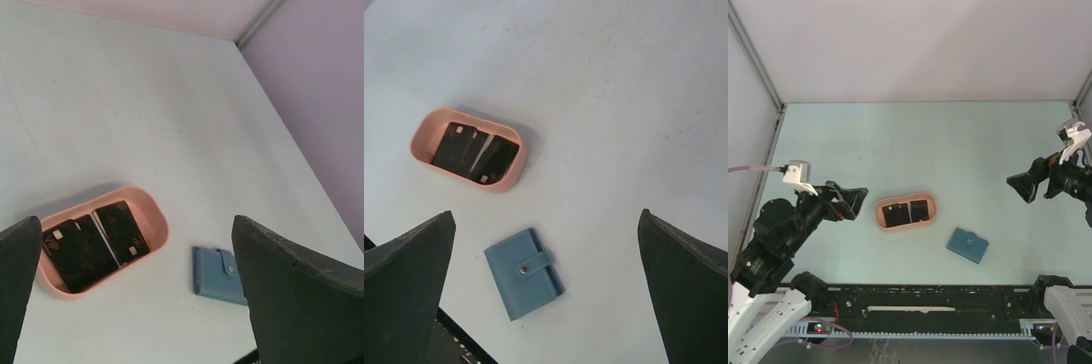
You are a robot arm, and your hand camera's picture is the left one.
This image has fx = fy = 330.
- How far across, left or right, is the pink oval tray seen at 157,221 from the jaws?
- My estimate is 2.8 cm to the right.
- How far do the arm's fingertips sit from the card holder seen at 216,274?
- 38.1 cm.
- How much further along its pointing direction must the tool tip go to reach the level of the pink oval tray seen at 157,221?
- Approx. 18.1 cm.
